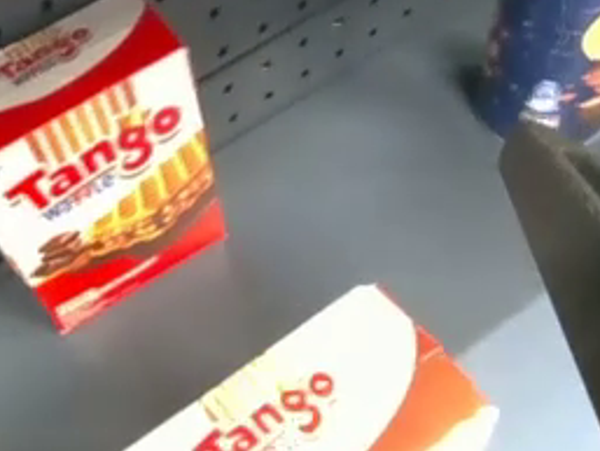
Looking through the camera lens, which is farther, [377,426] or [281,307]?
[281,307]

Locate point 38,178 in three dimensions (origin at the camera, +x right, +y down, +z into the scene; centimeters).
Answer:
(-10.2, -1.8, 28.7)

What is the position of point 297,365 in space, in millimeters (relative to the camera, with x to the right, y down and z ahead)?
(-1, 38, 211)

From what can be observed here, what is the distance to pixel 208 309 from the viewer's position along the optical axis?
1.234 ft

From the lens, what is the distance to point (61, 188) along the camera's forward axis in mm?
299

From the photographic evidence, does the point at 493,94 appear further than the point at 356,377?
Yes

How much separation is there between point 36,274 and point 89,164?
6.3cm

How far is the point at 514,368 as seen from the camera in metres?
0.361

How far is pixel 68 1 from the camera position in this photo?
0.308 meters

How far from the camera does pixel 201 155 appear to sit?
34.4 cm

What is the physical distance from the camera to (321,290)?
38.1 centimetres

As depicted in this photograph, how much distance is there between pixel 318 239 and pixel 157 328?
0.093 m

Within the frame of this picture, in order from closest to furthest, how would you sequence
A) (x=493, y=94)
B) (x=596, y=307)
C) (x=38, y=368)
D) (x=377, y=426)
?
(x=596, y=307) < (x=377, y=426) < (x=38, y=368) < (x=493, y=94)

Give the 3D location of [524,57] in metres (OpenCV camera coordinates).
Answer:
(0.101, -0.078, 0.376)

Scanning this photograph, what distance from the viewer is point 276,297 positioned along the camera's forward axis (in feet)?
1.246

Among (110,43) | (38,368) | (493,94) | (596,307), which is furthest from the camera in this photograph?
(493,94)

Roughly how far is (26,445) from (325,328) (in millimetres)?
195

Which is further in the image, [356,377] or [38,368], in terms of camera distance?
[38,368]

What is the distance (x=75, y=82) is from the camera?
279 mm

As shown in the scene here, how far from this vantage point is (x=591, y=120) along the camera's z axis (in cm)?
40.2

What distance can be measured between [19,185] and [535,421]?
0.768ft

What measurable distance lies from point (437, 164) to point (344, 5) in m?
0.099

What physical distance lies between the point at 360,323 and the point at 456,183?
0.701 ft
